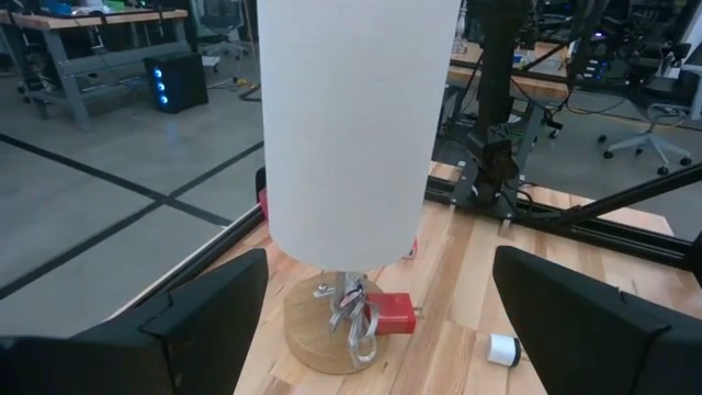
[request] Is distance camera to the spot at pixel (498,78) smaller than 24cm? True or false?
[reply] False.
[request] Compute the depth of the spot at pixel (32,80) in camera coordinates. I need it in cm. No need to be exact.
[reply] 322
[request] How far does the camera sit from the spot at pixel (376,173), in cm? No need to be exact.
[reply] 29
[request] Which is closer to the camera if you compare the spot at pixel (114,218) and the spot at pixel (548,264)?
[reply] spot at pixel (548,264)
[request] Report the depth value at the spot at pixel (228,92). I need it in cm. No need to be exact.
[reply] 425
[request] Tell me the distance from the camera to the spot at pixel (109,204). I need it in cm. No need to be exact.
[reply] 219
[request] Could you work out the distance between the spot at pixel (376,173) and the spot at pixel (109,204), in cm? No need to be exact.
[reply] 245
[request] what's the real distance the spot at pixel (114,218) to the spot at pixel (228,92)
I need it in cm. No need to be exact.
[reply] 259
